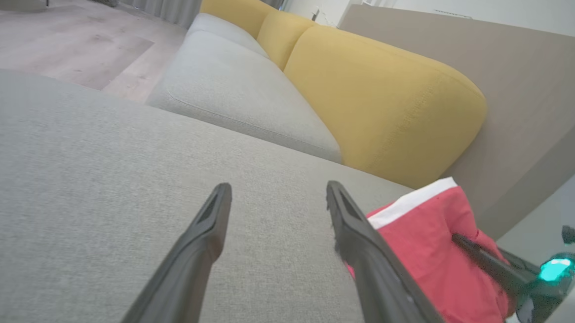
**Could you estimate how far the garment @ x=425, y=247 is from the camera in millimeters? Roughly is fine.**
265 mm

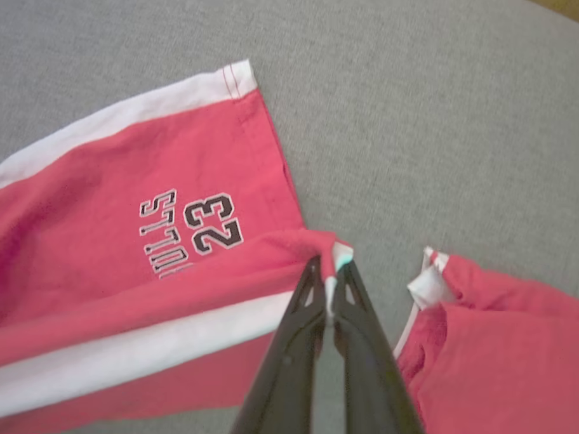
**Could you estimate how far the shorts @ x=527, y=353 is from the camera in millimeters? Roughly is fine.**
152 mm

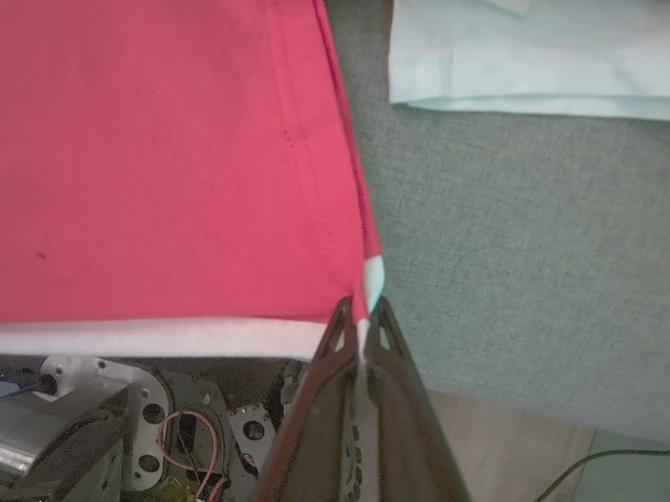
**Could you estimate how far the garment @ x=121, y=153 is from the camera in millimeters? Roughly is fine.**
155 mm

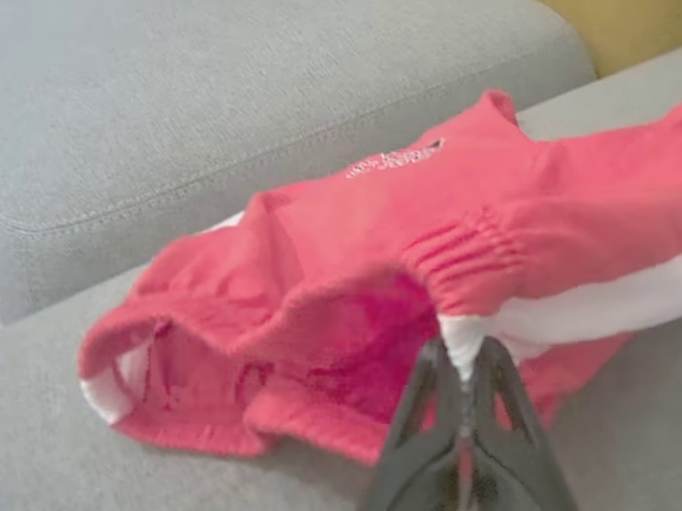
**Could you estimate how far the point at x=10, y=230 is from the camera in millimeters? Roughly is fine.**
453 mm

